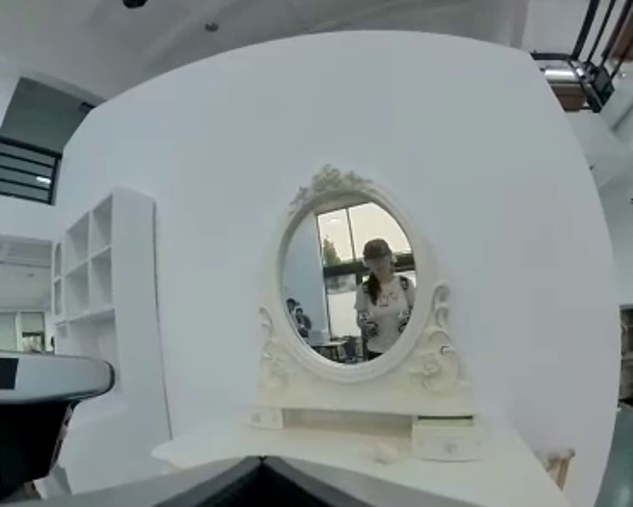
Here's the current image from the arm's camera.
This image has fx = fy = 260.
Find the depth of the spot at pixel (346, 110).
100.3 cm
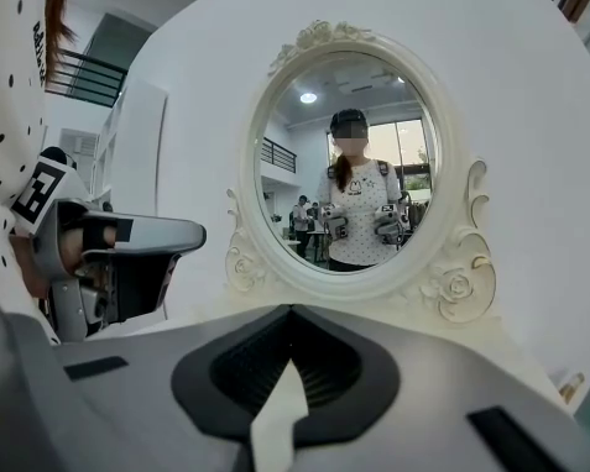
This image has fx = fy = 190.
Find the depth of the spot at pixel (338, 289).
39.2 cm
